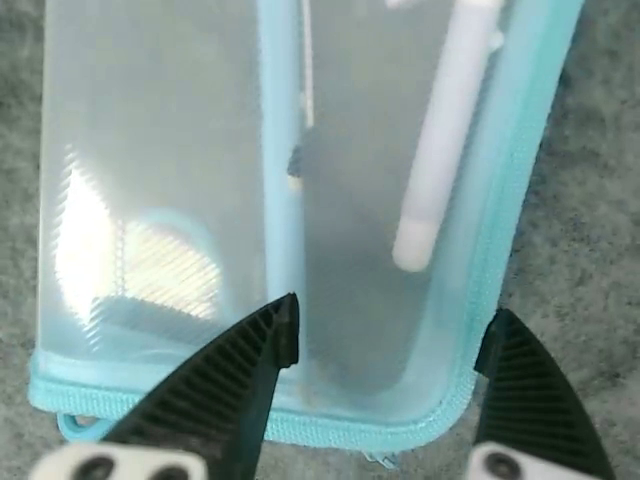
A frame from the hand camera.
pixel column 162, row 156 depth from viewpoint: 134 mm.
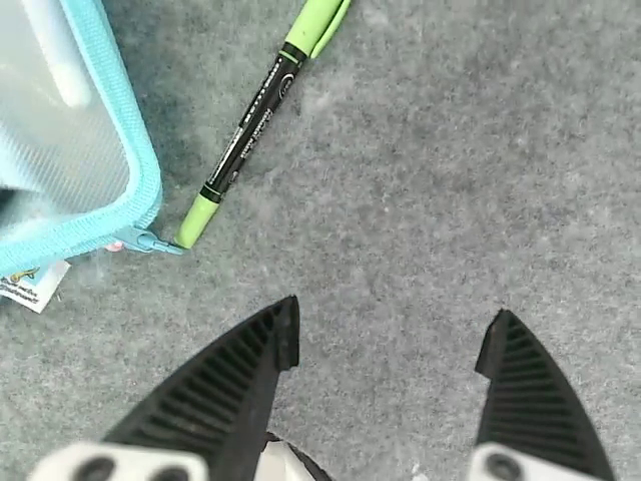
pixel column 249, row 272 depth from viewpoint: 216 mm.
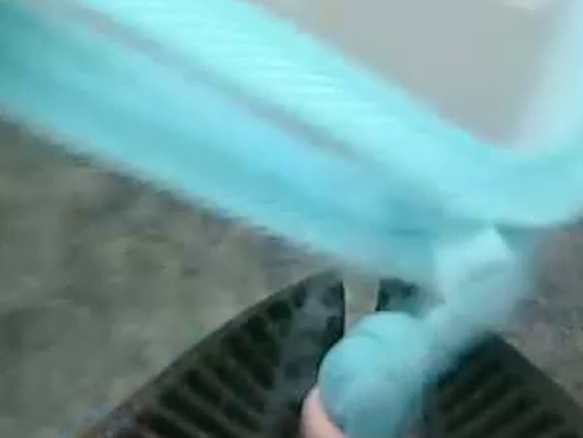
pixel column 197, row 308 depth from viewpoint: 217 mm.
